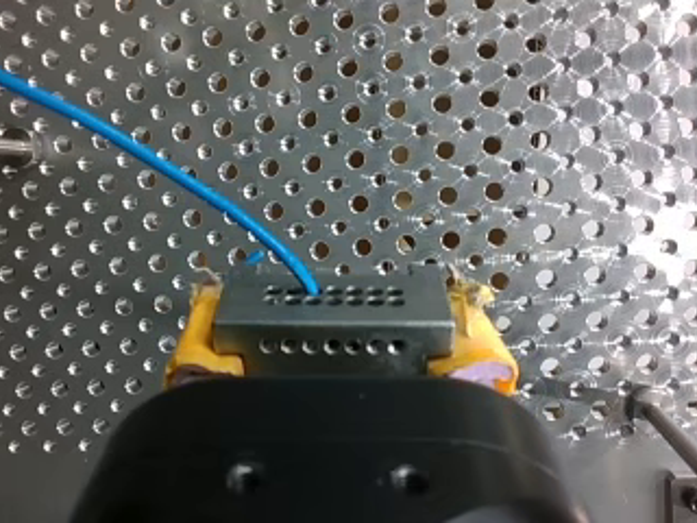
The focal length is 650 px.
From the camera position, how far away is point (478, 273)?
0.964 ft

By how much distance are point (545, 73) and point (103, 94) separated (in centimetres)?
20.0

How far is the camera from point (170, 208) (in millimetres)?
309

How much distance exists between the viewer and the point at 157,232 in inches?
12.26

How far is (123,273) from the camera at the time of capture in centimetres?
31.7

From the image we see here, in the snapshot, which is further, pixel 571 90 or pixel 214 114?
pixel 214 114

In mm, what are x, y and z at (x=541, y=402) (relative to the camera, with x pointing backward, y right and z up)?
(-297, 87, -63)

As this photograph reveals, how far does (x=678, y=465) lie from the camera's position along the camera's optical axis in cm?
29.2

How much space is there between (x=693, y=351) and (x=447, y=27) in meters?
0.175

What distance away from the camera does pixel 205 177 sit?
30.5 centimetres

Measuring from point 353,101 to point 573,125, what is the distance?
95 millimetres

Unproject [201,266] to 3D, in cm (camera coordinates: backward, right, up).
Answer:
(-31.2, -7.1, -0.3)

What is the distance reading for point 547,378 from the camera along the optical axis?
0.295 metres

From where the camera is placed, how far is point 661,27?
272mm

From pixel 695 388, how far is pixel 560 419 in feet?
0.190

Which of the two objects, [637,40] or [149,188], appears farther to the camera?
[149,188]

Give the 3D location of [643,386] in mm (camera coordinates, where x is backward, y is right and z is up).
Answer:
(-290, 129, -55)

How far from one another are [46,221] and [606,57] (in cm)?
26.6

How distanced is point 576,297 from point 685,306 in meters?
0.044

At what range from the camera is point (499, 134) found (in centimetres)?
28.5

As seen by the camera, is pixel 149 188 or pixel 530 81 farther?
pixel 149 188
